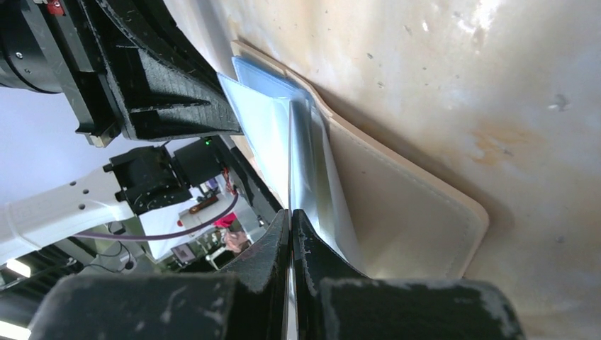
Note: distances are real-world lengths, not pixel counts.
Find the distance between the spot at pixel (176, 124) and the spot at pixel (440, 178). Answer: Roughly 17.9 cm in a straight line.
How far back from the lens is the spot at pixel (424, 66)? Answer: That's 7.2 cm.
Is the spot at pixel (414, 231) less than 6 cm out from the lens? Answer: no
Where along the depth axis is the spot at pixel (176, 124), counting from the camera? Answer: 21.0 cm from the camera.
